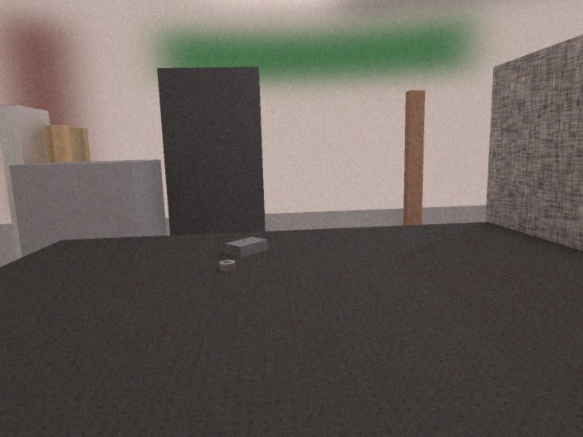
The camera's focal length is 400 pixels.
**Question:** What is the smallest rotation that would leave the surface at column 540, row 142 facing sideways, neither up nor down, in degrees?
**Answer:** 0°.

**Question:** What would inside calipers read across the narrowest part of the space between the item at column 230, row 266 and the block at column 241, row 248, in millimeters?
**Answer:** 68 mm.

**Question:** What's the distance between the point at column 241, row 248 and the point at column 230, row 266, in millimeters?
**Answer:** 96 mm.

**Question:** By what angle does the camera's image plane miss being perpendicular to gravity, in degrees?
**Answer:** 81°.

